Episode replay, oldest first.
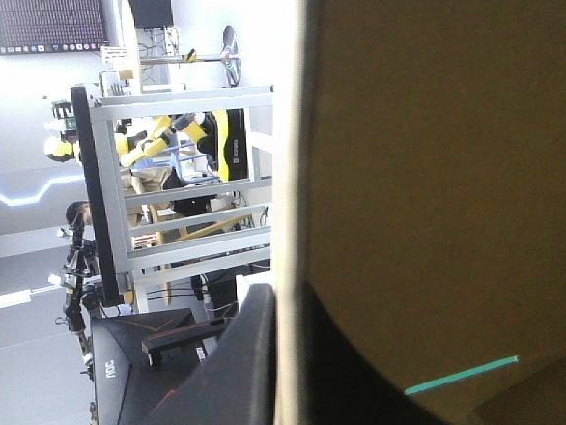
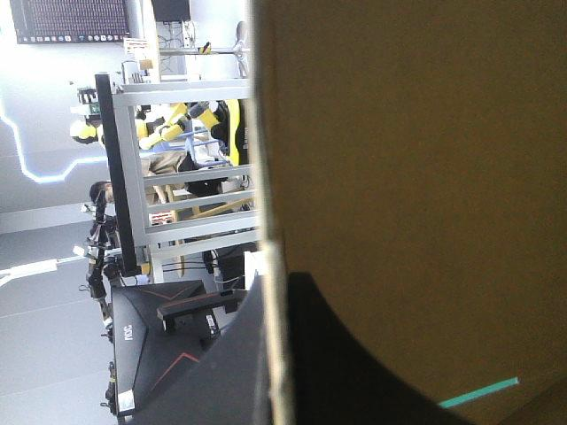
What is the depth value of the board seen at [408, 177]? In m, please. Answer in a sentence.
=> The board seen at [408, 177] sits about 0.17 m away.
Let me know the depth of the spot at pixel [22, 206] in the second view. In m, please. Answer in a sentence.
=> It's 4.54 m away.
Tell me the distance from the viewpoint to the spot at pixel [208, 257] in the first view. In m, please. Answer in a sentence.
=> The camera is 1.85 m from the spot at pixel [208, 257] in the first view.
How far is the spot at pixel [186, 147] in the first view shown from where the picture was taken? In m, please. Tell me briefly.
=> Close to 3.05 m.
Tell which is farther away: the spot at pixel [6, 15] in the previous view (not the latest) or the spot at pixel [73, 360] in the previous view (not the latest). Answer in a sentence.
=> The spot at pixel [6, 15] in the previous view (not the latest), it's more distant.
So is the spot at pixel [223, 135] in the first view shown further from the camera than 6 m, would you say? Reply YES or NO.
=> NO
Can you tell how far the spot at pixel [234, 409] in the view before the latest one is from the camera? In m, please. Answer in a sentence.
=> It's 0.07 m away.
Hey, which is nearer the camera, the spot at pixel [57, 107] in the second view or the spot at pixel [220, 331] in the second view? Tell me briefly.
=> Closer: the spot at pixel [220, 331] in the second view
